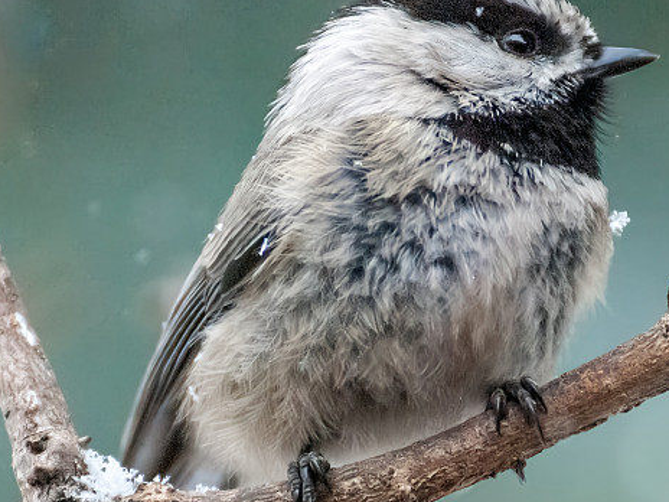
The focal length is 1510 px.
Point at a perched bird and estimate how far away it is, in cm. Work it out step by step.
Pixel: (392, 237)
Edge pixels: (193, 483), (570, 3)
Apparent size = √((570 - 193)² + (483 - 3)²) = 610 px
Actual size ≈ 9.0 cm
Depth = focal length · actual size / apparent size = 1510 · 9.0 / 610 = 22.3 cm
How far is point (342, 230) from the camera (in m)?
0.21
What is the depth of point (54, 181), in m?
0.25
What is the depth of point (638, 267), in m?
0.26
